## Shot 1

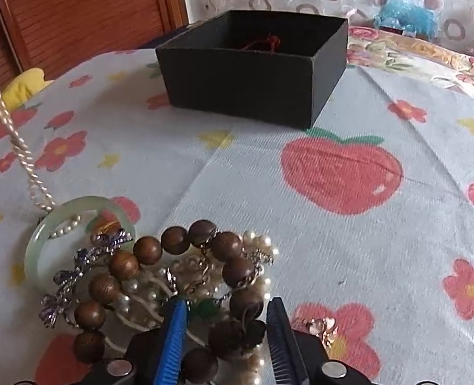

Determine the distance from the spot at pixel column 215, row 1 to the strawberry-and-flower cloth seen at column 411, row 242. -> around 92.1 inches
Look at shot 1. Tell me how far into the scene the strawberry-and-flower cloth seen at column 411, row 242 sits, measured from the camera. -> around 5.9 inches
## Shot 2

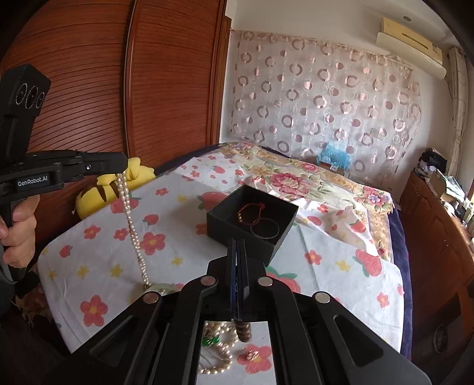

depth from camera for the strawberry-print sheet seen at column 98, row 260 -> around 9.7 inches
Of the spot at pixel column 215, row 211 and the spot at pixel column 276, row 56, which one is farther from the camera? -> the spot at pixel column 276, row 56
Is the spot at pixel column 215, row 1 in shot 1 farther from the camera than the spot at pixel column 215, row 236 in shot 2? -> yes
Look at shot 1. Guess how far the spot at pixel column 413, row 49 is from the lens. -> around 40.7 inches
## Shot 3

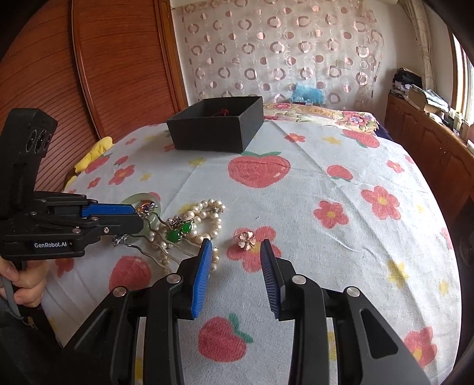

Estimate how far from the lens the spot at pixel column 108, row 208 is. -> around 6.0 inches
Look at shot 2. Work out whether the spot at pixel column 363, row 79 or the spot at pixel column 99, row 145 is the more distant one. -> the spot at pixel column 363, row 79
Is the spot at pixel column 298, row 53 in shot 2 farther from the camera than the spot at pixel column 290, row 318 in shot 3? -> yes
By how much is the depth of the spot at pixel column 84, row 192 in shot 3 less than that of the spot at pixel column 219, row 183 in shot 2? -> 28.8 inches
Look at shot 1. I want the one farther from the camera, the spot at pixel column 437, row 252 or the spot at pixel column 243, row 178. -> the spot at pixel column 243, row 178
